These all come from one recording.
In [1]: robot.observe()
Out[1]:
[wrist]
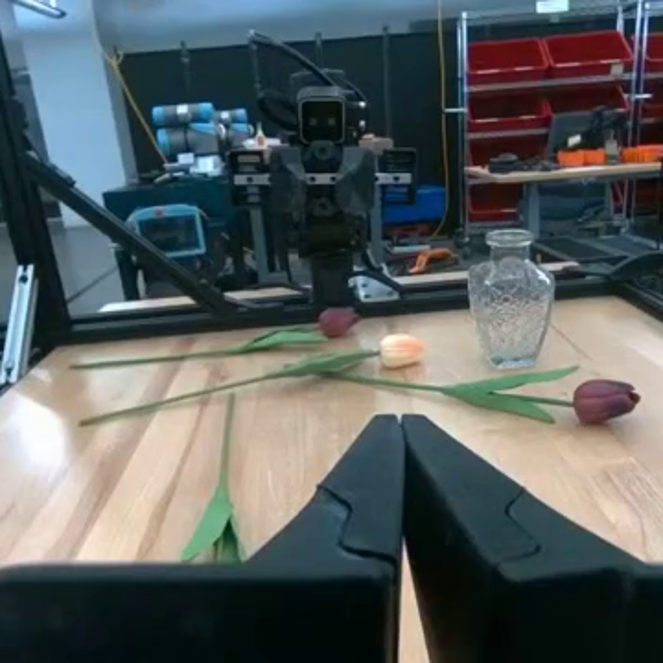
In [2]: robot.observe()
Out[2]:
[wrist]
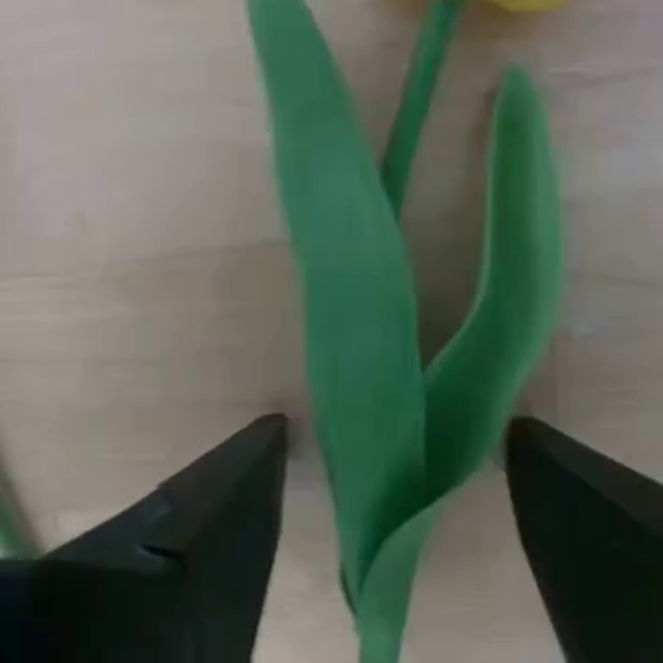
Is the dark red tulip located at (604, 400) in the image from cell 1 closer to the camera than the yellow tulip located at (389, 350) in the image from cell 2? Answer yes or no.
no
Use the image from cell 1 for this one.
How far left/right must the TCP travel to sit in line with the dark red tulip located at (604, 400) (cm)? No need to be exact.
right 19 centimetres
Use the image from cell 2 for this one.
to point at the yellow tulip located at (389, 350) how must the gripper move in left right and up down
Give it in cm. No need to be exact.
left 0 centimetres / up 2 centimetres
